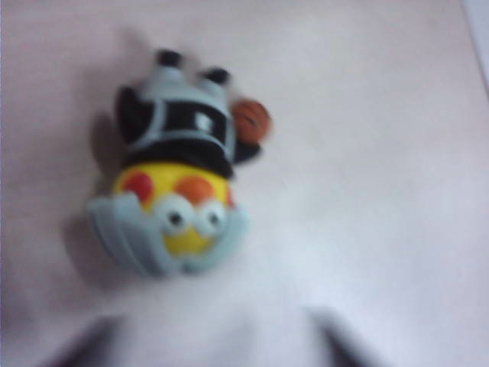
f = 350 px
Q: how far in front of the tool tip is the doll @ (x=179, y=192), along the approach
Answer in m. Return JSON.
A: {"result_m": 0.009}
